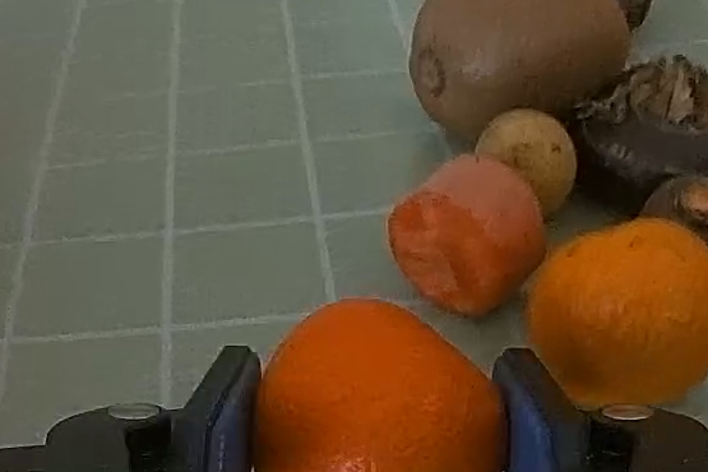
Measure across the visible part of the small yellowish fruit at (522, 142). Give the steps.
True size ≈ 2.4 cm
Edges: (495, 118), (572, 189)
Apparent size = √((572 - 495)² + (189 - 118)²) = 105 px
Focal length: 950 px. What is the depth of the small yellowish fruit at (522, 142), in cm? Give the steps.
Depth = focal length · true size / apparent size = 950 · 2.4 / 105 = 21.7 cm
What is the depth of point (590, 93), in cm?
23.9
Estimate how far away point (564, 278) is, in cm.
16.9
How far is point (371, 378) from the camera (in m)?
0.125
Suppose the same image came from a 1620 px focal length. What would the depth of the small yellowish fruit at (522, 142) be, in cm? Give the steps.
Depth = focal length · true size / apparent size = 1620 · 2.4 / 105 = 37.0 cm
